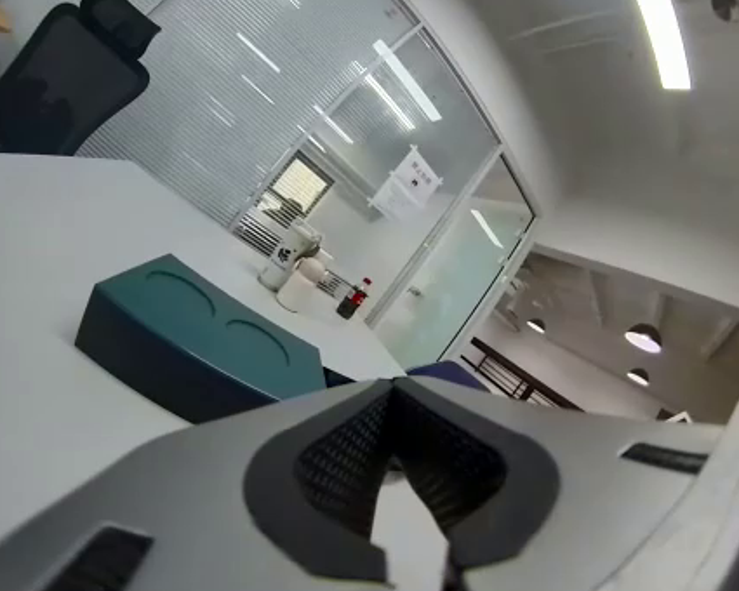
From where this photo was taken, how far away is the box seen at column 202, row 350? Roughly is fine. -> 0.2 m
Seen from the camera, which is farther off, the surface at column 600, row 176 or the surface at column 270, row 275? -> The surface at column 600, row 176
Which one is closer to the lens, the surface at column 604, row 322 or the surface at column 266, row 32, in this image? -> The surface at column 266, row 32
